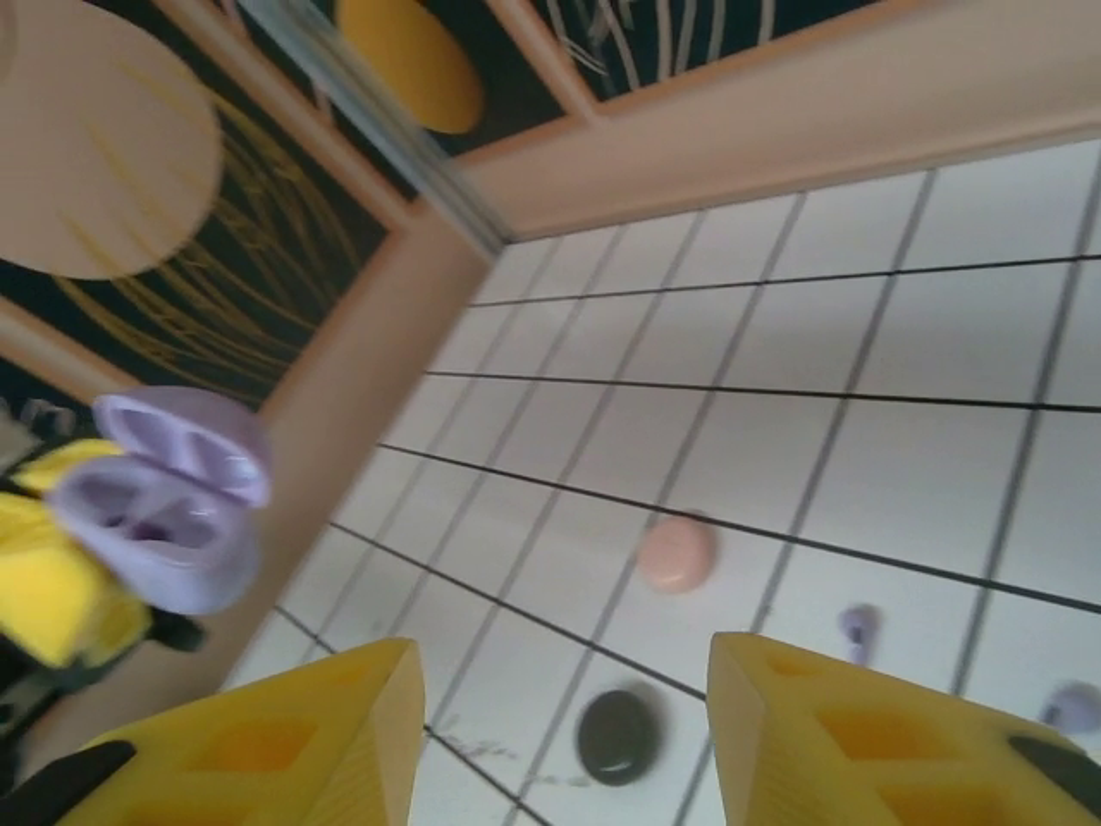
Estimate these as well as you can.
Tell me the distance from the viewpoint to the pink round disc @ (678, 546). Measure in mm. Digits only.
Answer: 412
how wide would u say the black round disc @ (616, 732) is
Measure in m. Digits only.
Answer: 0.047
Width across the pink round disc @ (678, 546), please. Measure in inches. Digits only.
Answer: 1.9
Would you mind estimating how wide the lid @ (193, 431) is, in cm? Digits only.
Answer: 2.1
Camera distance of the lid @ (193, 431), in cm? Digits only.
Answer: 15.5
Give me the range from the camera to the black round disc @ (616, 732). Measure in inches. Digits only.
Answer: 14.6
